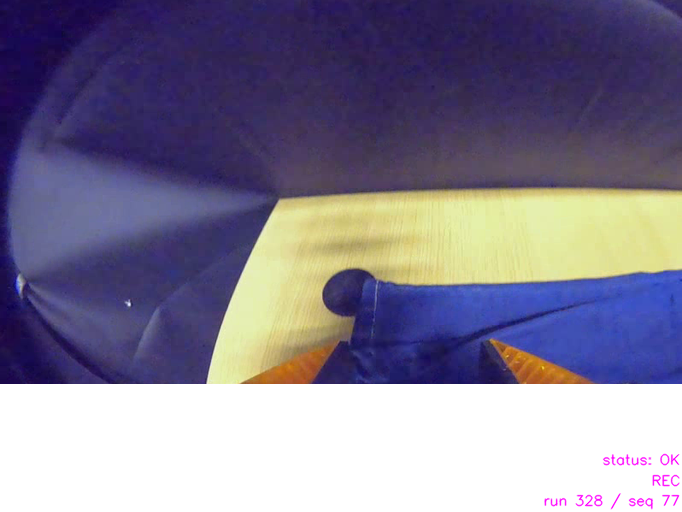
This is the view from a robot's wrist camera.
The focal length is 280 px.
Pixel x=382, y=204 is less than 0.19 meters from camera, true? No.
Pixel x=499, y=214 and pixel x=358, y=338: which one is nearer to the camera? Pixel x=358, y=338.
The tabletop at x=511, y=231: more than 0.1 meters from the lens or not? Yes.
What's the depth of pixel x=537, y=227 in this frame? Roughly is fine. Approximately 0.23 meters.
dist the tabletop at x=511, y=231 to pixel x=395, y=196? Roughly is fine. Approximately 0.15 meters.
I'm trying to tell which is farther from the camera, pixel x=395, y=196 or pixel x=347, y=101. Pixel x=395, y=196.
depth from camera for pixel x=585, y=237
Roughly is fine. Approximately 0.20 meters.
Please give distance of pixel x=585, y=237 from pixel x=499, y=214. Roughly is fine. Approximately 0.11 meters.
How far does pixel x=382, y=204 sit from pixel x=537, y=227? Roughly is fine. Approximately 0.18 meters.
